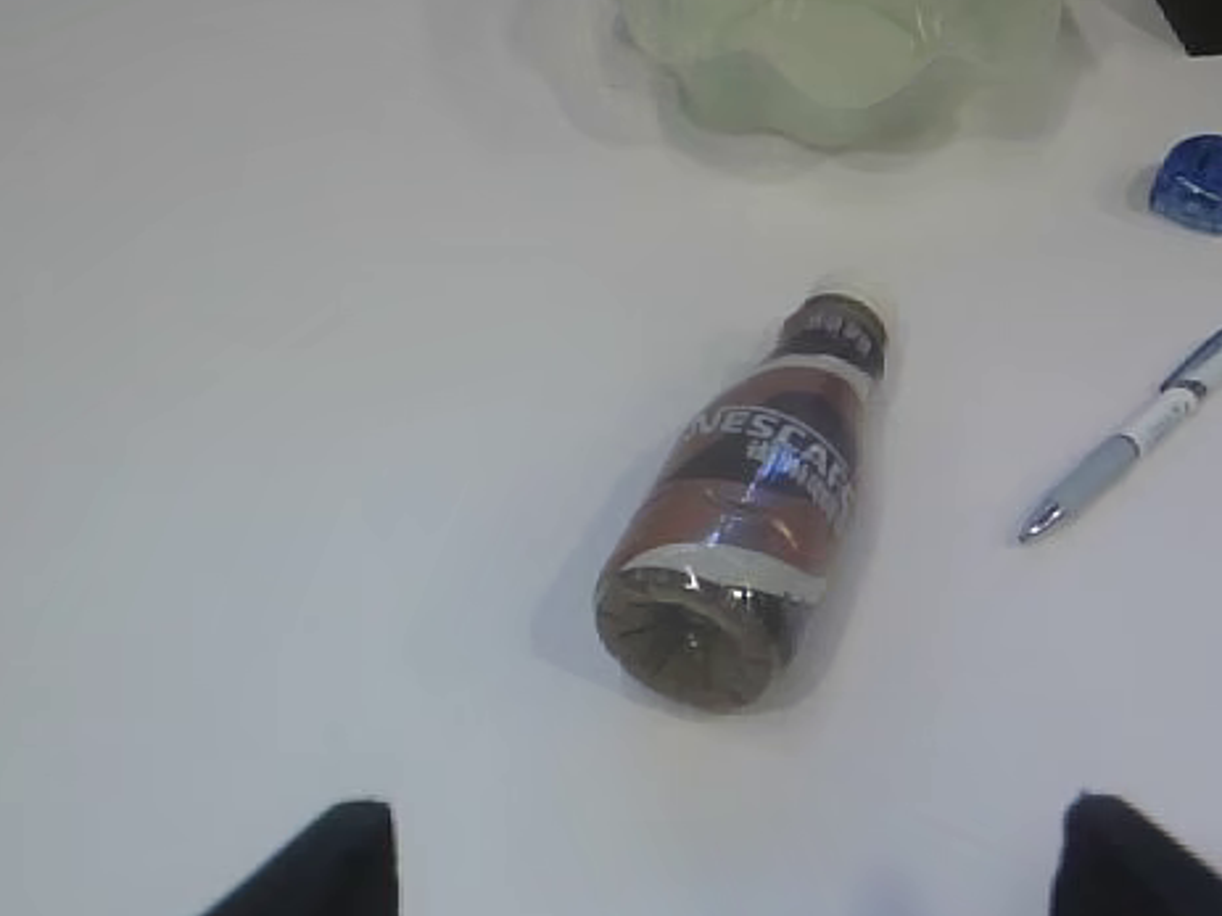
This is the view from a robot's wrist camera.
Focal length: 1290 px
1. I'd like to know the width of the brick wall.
Not visible
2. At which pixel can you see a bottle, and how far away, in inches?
column 748, row 497, 13.7 inches
